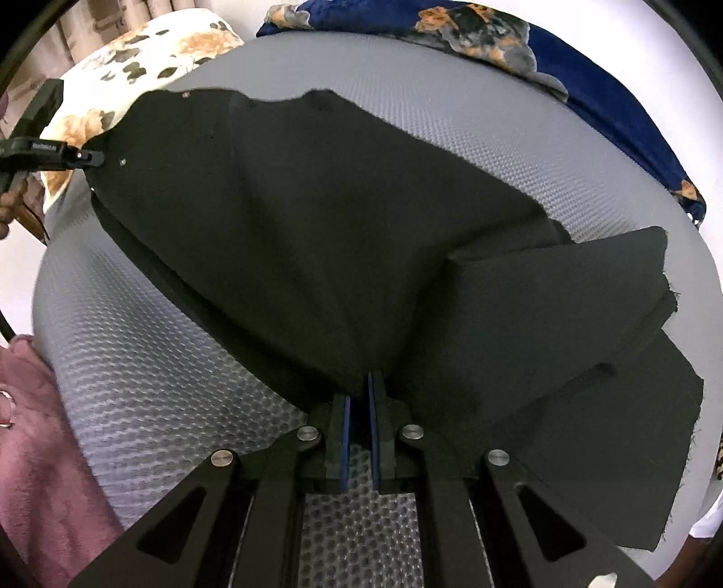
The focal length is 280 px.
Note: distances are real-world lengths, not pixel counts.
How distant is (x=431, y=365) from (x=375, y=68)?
0.396 meters

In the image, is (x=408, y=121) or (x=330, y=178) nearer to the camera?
(x=330, y=178)

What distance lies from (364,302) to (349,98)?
0.836 ft

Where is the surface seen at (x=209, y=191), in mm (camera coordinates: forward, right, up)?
(166, -107, 83)

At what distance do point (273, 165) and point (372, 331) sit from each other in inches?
5.36

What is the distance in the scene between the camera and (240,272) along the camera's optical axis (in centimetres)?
14.4

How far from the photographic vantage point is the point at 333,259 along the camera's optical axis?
146mm

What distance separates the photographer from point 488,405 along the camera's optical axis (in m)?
0.112

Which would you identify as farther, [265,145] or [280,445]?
[265,145]

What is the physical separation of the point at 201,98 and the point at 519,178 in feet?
1.138

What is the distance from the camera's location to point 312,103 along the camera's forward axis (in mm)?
208

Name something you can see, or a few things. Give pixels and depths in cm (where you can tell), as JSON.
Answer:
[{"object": "pink garment", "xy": [36, 429]}, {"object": "pants", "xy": [338, 227], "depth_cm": 15.6}]

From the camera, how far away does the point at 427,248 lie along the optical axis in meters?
0.154

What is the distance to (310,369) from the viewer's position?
0.412ft

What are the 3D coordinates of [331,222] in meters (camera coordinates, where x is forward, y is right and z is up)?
(0.157, -0.017, 0.049)

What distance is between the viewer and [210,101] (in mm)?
210

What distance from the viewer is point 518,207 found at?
0.170 m

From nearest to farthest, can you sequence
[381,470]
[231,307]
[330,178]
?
1. [381,470]
2. [231,307]
3. [330,178]
